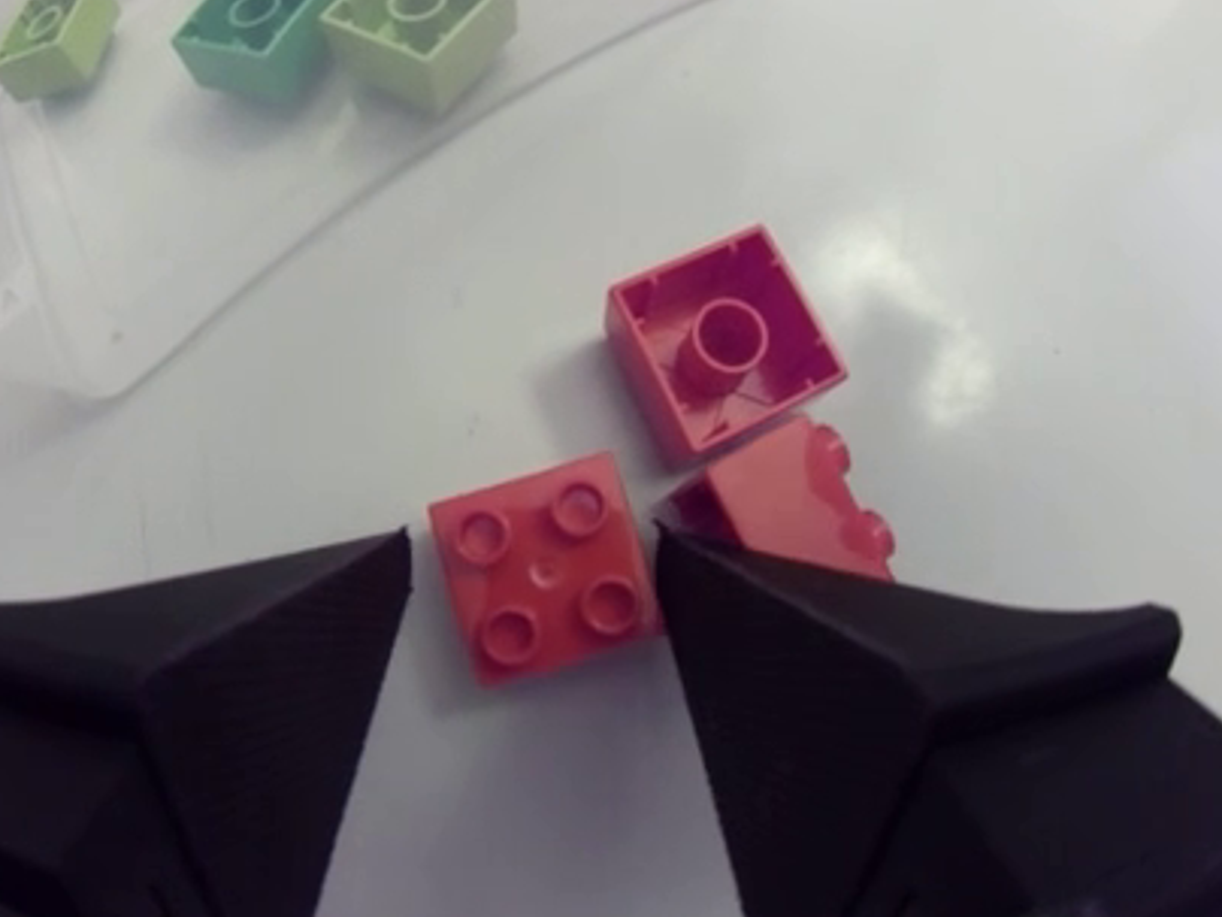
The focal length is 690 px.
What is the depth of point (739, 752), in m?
0.07
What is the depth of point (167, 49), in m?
0.17
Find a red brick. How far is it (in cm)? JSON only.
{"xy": [536, 576], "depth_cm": 10.3}
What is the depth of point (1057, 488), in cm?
12.0
